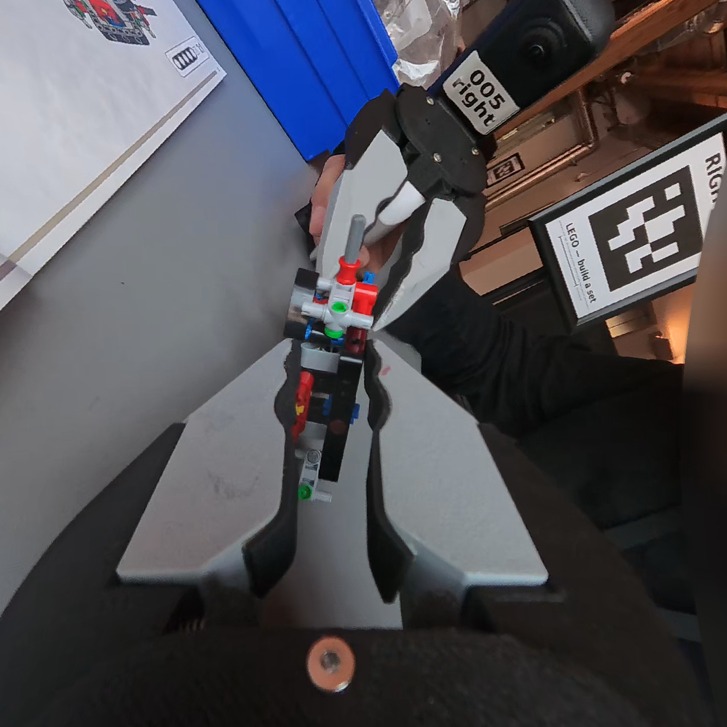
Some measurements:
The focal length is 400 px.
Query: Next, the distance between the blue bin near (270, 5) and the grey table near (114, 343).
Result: 31.0 centimeters
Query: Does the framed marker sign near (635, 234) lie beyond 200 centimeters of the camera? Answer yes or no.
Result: no
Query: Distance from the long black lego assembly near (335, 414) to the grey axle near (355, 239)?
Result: 6.2 centimeters
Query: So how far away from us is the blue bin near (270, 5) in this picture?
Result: 30.9 centimeters
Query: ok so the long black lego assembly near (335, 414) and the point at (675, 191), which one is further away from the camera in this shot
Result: the point at (675, 191)
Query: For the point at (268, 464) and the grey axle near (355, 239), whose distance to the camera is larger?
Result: the grey axle near (355, 239)
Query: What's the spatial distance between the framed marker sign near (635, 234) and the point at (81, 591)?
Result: 88.5 centimeters
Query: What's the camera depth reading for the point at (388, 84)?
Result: 33.6 centimeters
